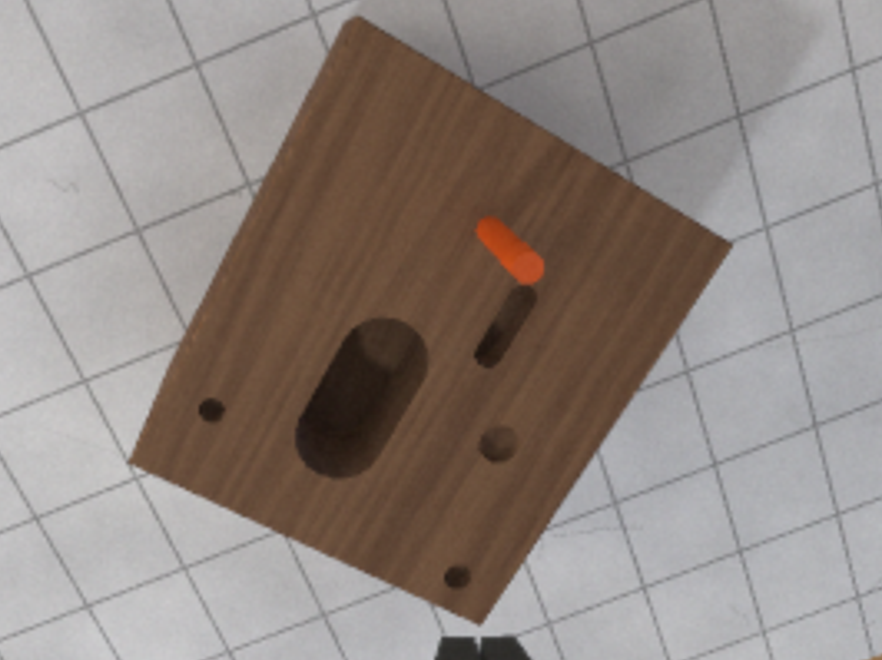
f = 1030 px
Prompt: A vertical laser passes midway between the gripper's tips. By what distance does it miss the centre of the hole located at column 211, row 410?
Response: approximately 4.0cm

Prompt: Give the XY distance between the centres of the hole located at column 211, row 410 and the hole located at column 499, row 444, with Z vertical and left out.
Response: approximately 6.2cm

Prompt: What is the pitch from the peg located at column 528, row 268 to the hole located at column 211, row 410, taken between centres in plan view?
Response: approximately 6.8cm

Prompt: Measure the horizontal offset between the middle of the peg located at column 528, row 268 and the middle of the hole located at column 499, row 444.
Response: approximately 4.6cm

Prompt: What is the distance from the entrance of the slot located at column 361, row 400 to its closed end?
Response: approximately 2.9cm

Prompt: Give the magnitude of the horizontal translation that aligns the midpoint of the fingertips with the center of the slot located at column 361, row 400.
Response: approximately 1.0cm

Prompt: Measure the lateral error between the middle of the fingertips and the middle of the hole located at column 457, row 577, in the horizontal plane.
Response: approximately 4.0cm

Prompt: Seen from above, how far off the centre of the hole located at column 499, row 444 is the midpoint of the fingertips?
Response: approximately 2.2cm

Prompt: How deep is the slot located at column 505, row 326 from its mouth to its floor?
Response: approximately 0.9cm

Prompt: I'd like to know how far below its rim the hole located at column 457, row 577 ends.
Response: approximately 0.5cm

